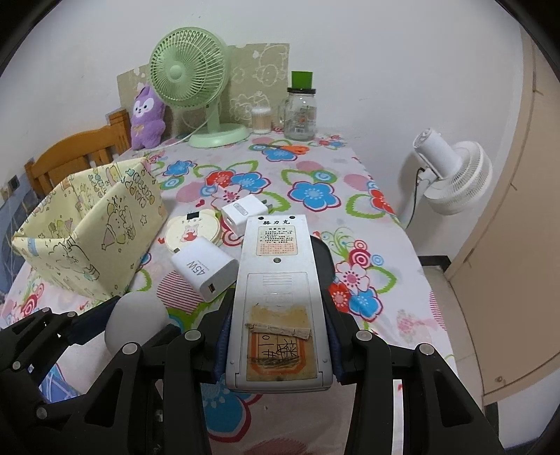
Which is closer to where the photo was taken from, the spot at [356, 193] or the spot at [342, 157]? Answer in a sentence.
In the comparison between the spot at [356, 193] and the spot at [342, 157], the closer to the camera is the spot at [356, 193].
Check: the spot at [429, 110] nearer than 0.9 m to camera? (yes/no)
yes
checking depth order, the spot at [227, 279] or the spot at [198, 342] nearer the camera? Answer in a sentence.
Measured from the camera, the closer of the spot at [227, 279] and the spot at [198, 342] is the spot at [198, 342].
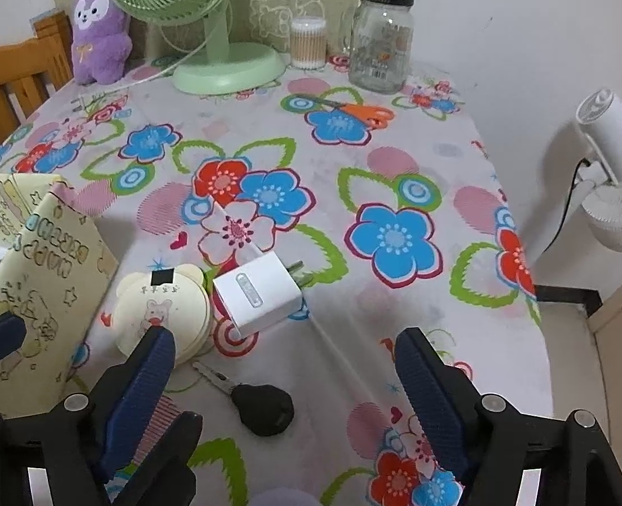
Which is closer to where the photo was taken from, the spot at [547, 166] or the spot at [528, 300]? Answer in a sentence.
In the comparison between the spot at [547, 166] and the spot at [528, 300], the closer to the camera is the spot at [528, 300].
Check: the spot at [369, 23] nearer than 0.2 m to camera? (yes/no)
no
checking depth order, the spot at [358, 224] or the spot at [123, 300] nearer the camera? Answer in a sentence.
Measured from the camera, the closer of the spot at [358, 224] and the spot at [123, 300] is the spot at [123, 300].
